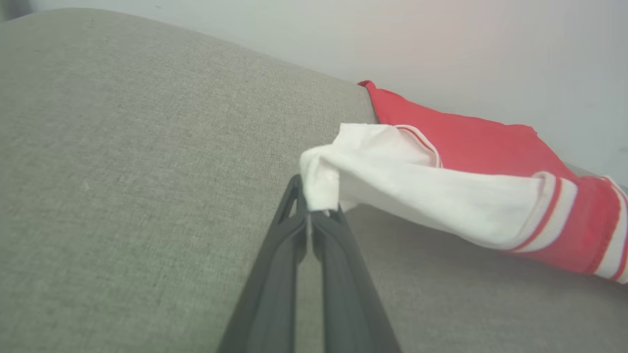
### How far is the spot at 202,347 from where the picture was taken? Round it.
approx. 0.12 m

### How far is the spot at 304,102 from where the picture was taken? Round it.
approx. 0.27 m

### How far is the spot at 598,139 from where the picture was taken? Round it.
approx. 0.59 m

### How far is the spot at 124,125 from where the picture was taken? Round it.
approx. 0.18 m

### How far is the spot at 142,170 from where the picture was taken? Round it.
approx. 0.16 m

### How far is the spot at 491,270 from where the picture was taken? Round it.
approx. 0.19 m

